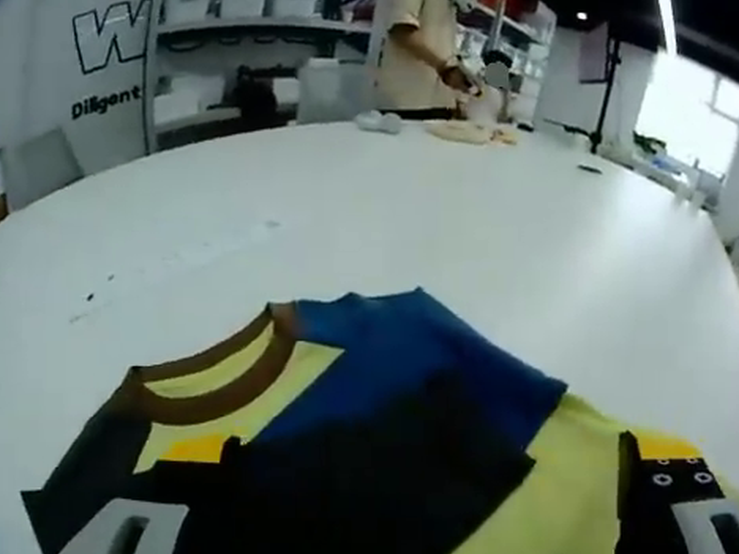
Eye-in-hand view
Estimate how far from the lens pixel (201, 254) is.
[A] 31.8 cm
[B] 62.3 cm
=> A
Estimate how far from the lens the shirt near (390, 385) is.
[A] 19.8 cm
[B] 10.4 cm
=> A
Estimate how far from the lens the white table near (438, 228) is.
[A] 39.4 cm
[B] 75.5 cm
=> A
Estimate how far from the lens the brown collar near (209, 370) is.
[A] 19.9 cm
[B] 14.1 cm
[C] 10.0 cm
=> A
Estimate how far from the lens the person near (430, 22) is.
[A] 101.4 cm
[B] 431.9 cm
[C] 49.1 cm
[D] 209.2 cm
=> A
